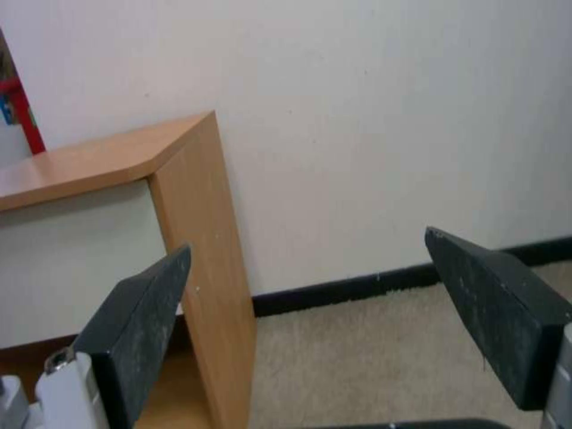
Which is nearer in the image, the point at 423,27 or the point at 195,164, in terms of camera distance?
the point at 195,164

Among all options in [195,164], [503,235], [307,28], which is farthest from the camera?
[503,235]

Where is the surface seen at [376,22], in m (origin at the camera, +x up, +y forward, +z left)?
(0.311, 0.621, -0.192)

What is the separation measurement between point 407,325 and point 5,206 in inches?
30.62

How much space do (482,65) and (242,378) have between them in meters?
0.741

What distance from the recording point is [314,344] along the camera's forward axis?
734 mm

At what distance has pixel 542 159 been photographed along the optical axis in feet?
2.378

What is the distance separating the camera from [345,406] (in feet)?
1.953

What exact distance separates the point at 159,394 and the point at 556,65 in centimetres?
103.7

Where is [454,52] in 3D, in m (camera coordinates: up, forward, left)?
(0.274, 0.643, -0.374)

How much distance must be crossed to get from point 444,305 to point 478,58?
1.507 feet

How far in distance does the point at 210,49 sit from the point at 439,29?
1.642 feet

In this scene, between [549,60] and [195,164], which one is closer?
[195,164]

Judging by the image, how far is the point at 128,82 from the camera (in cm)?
64.0

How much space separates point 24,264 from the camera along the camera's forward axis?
37.9 cm

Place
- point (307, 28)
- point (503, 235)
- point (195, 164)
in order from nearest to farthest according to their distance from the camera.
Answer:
1. point (195, 164)
2. point (307, 28)
3. point (503, 235)

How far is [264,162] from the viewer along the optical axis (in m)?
0.706

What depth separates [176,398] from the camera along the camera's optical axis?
0.590 meters

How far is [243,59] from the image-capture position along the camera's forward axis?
2.081ft

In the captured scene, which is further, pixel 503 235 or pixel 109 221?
pixel 503 235

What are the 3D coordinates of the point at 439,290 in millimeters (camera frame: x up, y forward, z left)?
(-157, 807, -426)

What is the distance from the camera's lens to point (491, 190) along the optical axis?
748 millimetres

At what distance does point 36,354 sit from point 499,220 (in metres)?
1.099
